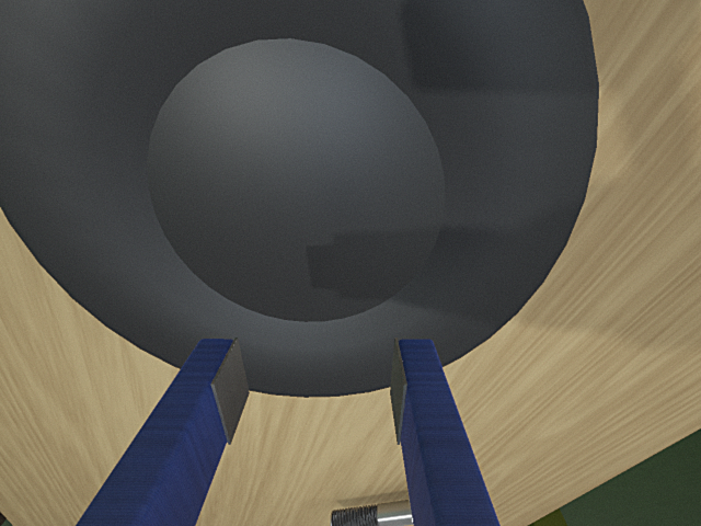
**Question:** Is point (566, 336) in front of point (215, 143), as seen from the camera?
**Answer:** Nope

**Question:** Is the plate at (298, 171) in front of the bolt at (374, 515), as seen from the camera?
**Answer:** Yep

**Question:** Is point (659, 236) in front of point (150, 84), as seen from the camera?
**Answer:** Nope

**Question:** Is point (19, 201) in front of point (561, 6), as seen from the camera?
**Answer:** Nope

